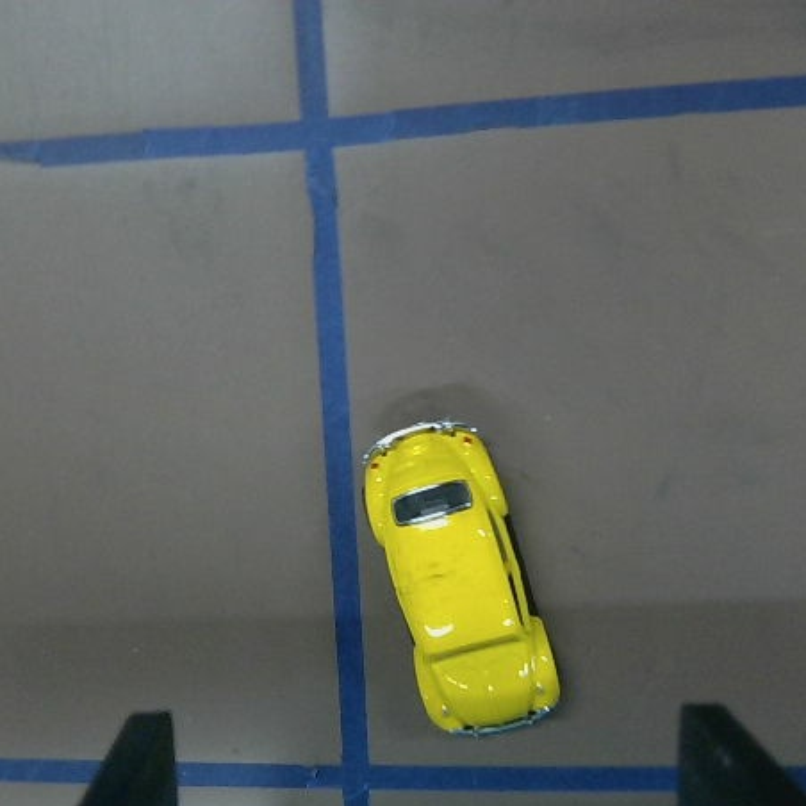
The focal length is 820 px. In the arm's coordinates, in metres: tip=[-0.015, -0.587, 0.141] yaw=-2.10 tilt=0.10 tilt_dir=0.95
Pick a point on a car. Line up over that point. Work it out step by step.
Car: pixel (434, 491)
Where the gripper would land: (432, 580)
Gap right in the picture ≈ 0.001 m
Gap up in the picture ≈ 0.028 m
Picture right, in the arm's axes = (cos(yaw), sin(yaw)) = (cos(-2.10), sin(-2.10)) = (-0.505, -0.863)
Picture up, in the arm's axes = (-sin(yaw), cos(yaw)) = (0.863, -0.505)
Move = gap right × picture right + gap up × picture up = 0.001 × (-0.505, -0.863) + 0.028 × (0.863, -0.505) = (0.024, -0.015) m
New position = tip + move = (-0.015, -0.587) + (0.024, -0.015) = (0.009, -0.602) m
Length of the move = √(0.024² + (-0.015)²) = 0.028 m
Lined up before moving (within 0.02 m)? 0.028 ≥ 0.02, so no
